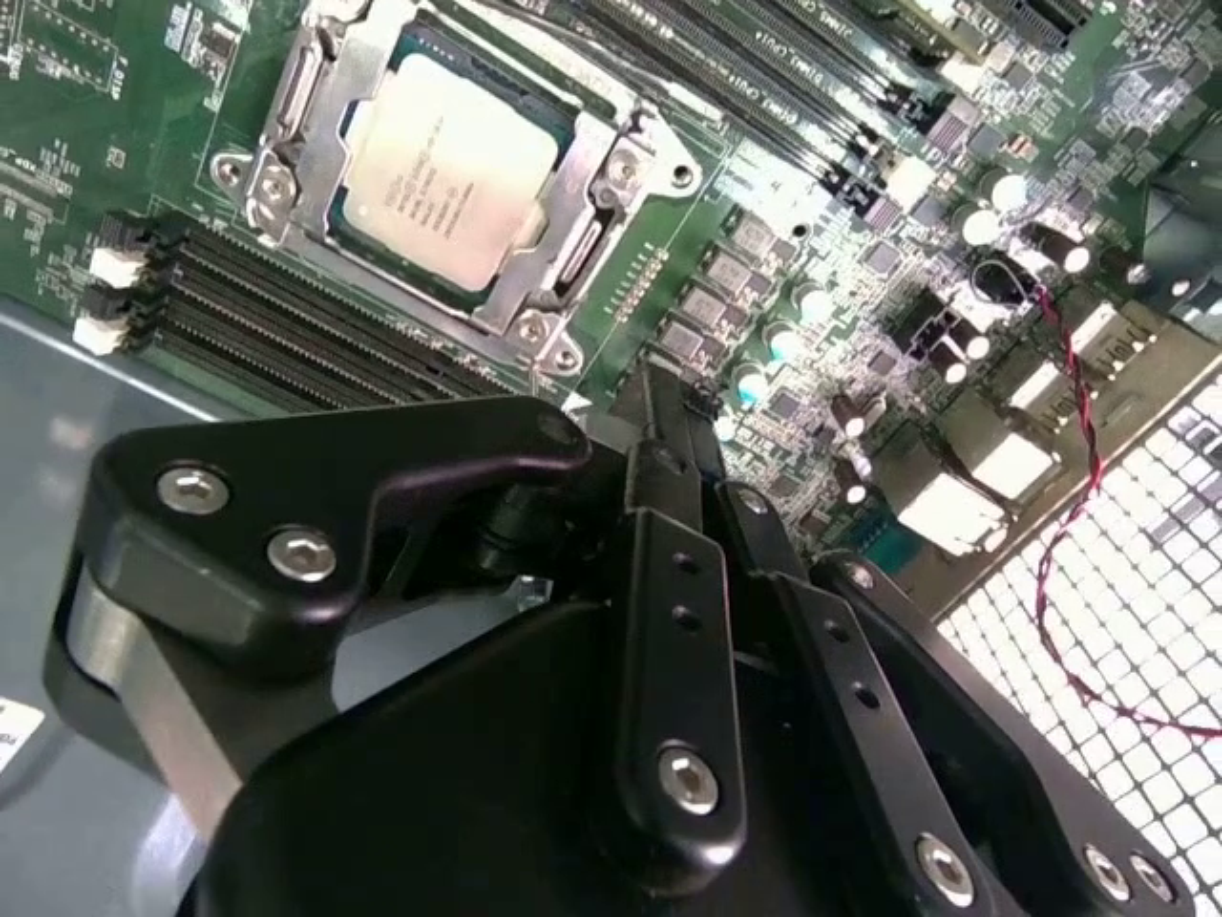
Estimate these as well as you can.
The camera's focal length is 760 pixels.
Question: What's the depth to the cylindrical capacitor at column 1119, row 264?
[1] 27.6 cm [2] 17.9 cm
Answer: [2]

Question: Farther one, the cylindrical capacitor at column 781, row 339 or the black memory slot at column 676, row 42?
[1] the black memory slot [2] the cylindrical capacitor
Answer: [2]

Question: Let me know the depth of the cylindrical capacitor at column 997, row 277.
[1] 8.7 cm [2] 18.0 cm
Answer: [2]

